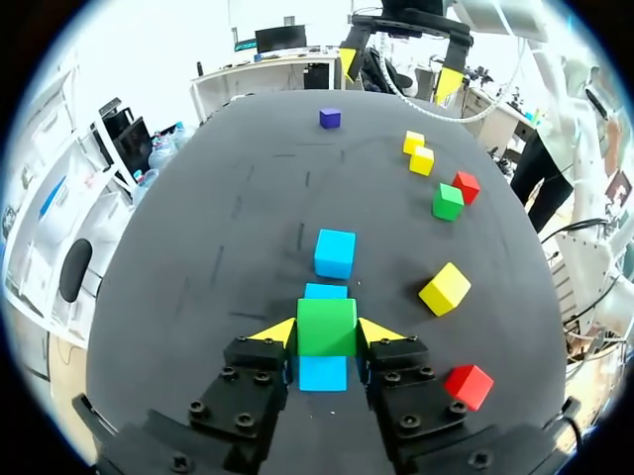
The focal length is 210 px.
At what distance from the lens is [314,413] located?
0.120 m

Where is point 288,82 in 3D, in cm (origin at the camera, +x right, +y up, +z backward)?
(-52.5, 222.8, -225.1)

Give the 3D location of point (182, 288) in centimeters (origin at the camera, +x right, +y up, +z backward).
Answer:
(-14.9, -4.8, -17.5)

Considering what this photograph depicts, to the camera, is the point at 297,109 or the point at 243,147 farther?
the point at 297,109

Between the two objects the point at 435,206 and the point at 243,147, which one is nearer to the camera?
the point at 435,206

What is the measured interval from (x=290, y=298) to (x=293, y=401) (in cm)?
9.0

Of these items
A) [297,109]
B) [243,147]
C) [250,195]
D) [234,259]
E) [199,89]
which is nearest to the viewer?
[234,259]

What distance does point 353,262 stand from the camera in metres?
0.195

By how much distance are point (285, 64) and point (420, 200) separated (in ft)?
9.903

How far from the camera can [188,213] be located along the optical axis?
0.232 m

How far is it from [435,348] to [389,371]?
0.120m

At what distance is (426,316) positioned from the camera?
0.164m

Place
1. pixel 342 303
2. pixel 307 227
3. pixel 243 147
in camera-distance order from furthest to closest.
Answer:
1. pixel 243 147
2. pixel 307 227
3. pixel 342 303

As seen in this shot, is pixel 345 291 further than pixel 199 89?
No

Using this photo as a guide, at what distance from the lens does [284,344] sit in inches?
3.08

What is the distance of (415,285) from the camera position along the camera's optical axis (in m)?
0.181

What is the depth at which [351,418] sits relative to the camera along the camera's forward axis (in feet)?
0.384

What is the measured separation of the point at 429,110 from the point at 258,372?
2.133 feet

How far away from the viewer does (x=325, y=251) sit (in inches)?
6.55

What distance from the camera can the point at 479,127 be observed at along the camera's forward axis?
1.224 m

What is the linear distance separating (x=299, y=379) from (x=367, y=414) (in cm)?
6.6

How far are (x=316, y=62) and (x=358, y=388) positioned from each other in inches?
99.01

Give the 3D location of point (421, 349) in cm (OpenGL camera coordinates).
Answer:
(3.6, -4.1, -6.6)
